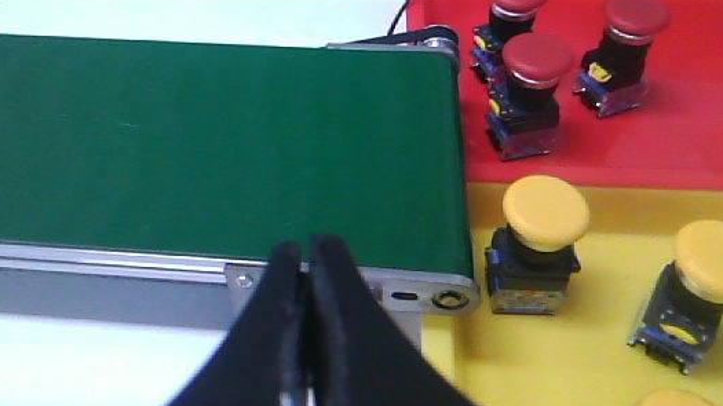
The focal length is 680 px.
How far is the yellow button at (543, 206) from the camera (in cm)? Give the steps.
Actual size ≈ 3.7 cm
Opposite edges: (522, 178), (571, 244)
Apparent size = √((571 - 522)² + (244 - 178)²) = 82 px
Distance = focal length × actual size / apparent size = 680 × 3.7 / 82 = 30.7 cm
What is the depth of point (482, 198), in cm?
38.1
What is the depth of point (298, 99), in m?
0.38
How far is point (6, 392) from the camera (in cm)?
33.7
